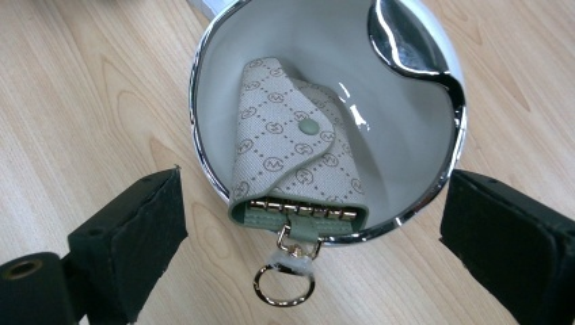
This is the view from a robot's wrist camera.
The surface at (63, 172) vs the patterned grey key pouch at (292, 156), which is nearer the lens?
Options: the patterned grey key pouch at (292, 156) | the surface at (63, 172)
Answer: the patterned grey key pouch at (292, 156)
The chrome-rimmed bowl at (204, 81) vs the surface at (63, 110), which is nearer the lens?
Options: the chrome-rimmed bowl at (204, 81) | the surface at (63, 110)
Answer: the chrome-rimmed bowl at (204, 81)
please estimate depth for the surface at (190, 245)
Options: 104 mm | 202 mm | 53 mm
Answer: 202 mm
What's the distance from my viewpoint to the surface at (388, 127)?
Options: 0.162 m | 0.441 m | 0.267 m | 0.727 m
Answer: 0.162 m
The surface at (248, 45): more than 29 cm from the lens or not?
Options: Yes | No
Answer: No
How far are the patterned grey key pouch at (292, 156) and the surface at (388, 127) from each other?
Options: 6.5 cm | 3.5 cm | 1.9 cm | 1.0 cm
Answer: 6.5 cm
